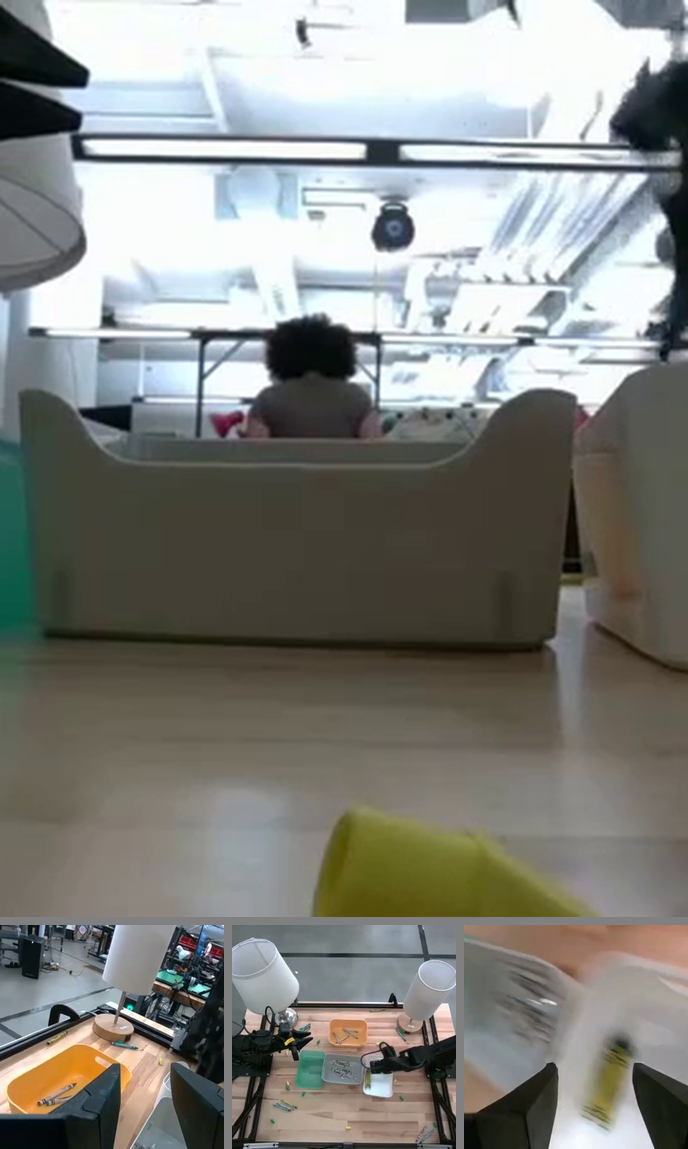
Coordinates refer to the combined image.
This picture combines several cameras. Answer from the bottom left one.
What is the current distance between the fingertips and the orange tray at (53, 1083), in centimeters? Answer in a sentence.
From the end effector fingertips to the orange tray at (53, 1083) it is 34.3 cm.
